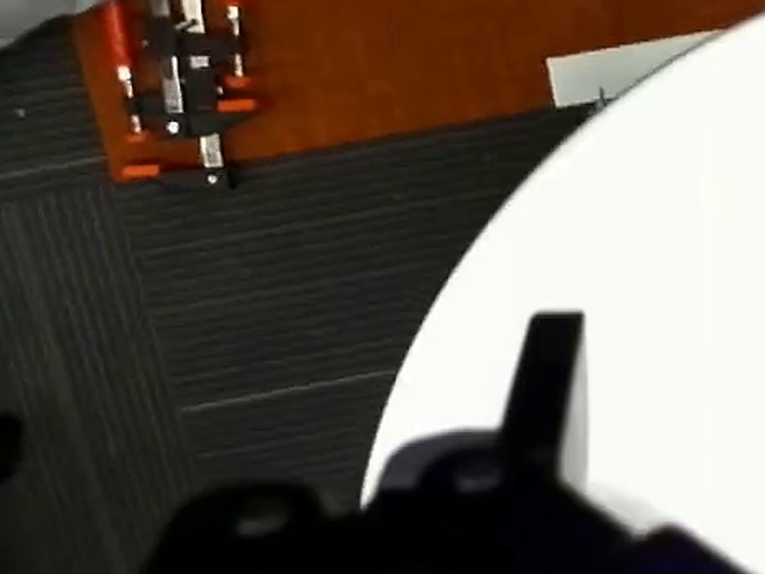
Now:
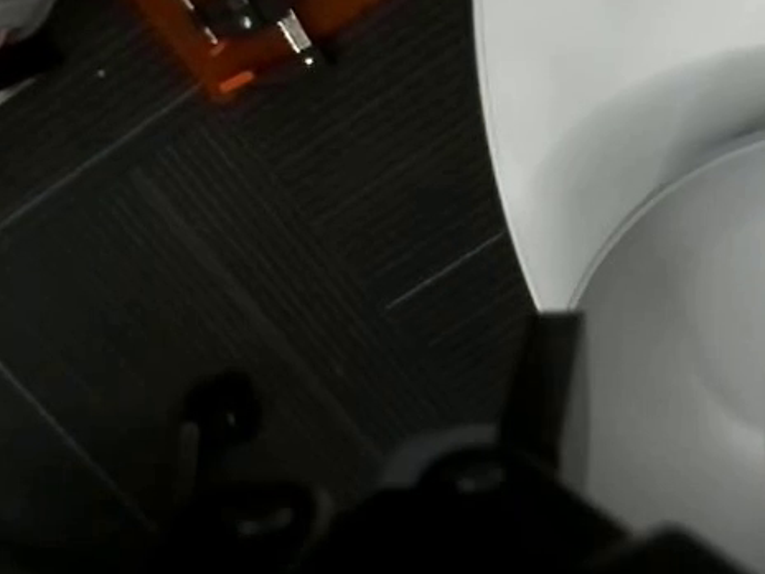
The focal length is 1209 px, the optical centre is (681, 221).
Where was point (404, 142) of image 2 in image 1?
[264, 276]
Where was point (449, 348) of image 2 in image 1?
[221, 466]
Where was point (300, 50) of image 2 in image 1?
[209, 166]
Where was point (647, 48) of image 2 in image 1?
hidden
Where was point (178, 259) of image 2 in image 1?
[10, 295]
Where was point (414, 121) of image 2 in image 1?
[281, 262]
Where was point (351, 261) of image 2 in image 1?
[169, 357]
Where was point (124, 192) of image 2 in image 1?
out of view
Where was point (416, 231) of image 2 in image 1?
[239, 354]
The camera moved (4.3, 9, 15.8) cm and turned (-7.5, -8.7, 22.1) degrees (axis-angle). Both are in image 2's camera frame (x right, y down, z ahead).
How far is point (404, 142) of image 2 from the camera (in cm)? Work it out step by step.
Same point in image 1: (264, 276)
Lens distortion: small
Without the rotation = (264, 276) rotated by (7.5, 8.7, -22.1) degrees = (477, 234)
Shift in y = 234 - 142 = 92 px
Pixels from centre = 234 - 221 = 13 px
Depth = (focal length * move down - pixels from centre * move ahead) / shift = (1209 * 9 - 13 * 15.8) / 92 = (10881 - 205.4) / 92 = 10675.6 / 92 = 116.0 cm
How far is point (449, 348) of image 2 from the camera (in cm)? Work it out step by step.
Same point in image 1: (221, 466)
Lens distortion: small
Without the rotation = (221, 466) rotated by (7.5, 8.7, -22.1) degrees = (513, 413)
Shift in y = 413 - 348 = 65 px
Pixels from centre = 413 - 221 = 192 px
Depth = (focal length * move down - pixels from centre * move ahead) / shift = (1209 * 9 - 192 * 15.8) / 65 = (10881 - 3033.6) / 65 = 7847.4 / 65 = 120.7 cm
